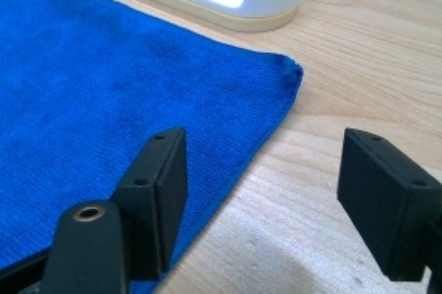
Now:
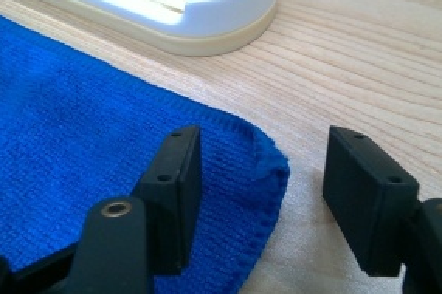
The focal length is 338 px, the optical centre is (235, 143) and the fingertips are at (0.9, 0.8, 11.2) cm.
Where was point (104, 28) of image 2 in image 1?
[185, 14]
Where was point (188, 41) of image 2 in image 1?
[242, 20]
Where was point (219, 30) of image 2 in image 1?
[263, 13]
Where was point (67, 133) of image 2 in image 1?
[166, 61]
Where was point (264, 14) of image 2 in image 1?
[291, 9]
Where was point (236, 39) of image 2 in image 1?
[272, 22]
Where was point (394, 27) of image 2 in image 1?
[372, 26]
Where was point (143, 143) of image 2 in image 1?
[214, 68]
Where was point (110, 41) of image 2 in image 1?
[190, 21]
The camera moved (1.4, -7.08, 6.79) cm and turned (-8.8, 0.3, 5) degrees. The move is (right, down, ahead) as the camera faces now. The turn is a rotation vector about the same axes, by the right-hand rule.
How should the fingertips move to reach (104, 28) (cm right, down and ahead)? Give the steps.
In image 1: (185, 14)
Lens distortion: small
Corrected for the turn = (185, 14) rotated by (8.8, -0.3, -5) degrees = (165, -44)
Disparity in y = -44 − 28 = -72 px
Pixels from centre = -44 − 143 = -187 px
Depth = (focal length × move down − pixels from centre × move ahead) ÷ disparity = (338 × (-7.08) − (-187) × 6.79) ÷ (-72) = (-2393.04 − (-1269.73)) ÷ (-72) = -1123.31 ÷ (-72) = 15.6 cm
Right of the camera = (x − centre x) × depth ÷ focal length = (104 − 235) × 15.6 ÷ 338 = -6.0 cm
Down from the camera = (y − centre y) × depth ÷ focal length = (28 − 143) × 15.6 ÷ 338 = -5.3 cm
From the fingertips = (right, down, depth) − fingertips = (-6.0, -5.3, 15.6) − (0.9, 0.8, 11.2) = (-6.9, -6.1, 4.4) cm
If I closed now, would that point be between the fingertips? no
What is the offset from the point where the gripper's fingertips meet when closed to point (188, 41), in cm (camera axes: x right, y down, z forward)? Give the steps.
In image 1: (242, 20)
Lens distortion: small
Corrected for the turn = (242, 20) rotated by (8.8, -0.3, -5) degrees = (227, -43)
Disparity in y = -43 − 41 = -84 px
Pixels from centre = -43 − 143 = -186 px
Depth = (focal length × move down − pixels from centre × move ahead) ÷ disparity = (338 × (-7.08) − (-186) × 6.79) ÷ (-84) = (-2393.04 − (-1262.94)) ÷ (-84) = -1130.1 ÷ (-84) = 13.5 cm
Right of the camera = (x − centre x) × depth ÷ focal length = (188 − 235) × 13.5 ÷ 338 = -1.9 cm
Down from the camera = (y − centre y) × depth ÷ focal length = (41 − 143) × 13.5 ÷ 338 = -4.1 cm
From the fingertips = (right, down, depth) − fingertips = (-1.9, -4.1, 13.5) − (0.9, 0.8, 11.2) = (-2.8, -4.9, 2.3) cm
If I closed now, would that point be between the fingertips? no
